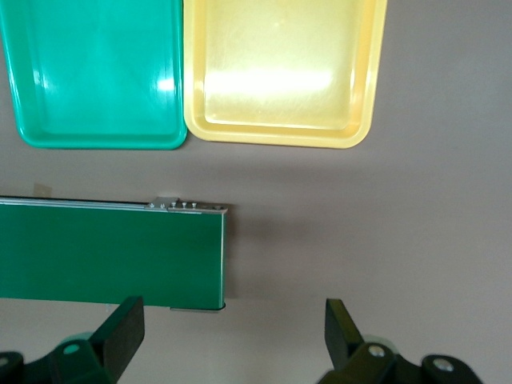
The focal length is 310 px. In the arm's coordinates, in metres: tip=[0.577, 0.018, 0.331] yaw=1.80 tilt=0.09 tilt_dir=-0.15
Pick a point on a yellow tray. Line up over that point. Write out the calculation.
Yellow tray: pixel (282, 71)
Going straight down, the gripper lands at: (255, 189)
Gap right in the image ≈ 0.039 m
Gap up in the image ≈ 0.176 m
Image right, in the arm's axes = (cos(yaw), sin(yaw)) = (cos(1.80), sin(1.80)) = (-0.227, 0.974)
Image up, in the arm's axes = (-sin(yaw), cos(yaw)) = (-0.974, -0.227)
Move = gap right · image right + gap up · image up = 0.039 · (-0.227, 0.974) + 0.176 · (-0.974, -0.227) = (-0.180, -0.002) m
Goal = tip + move = (0.577, 0.018) + (-0.180, -0.002) = (0.397, 0.016) m
Length of the move = √((-0.180)² + (-0.002)²) = 0.180 m
Lined up before the move (within 0.02 m)? 0.180 ≥ 0.02, so no
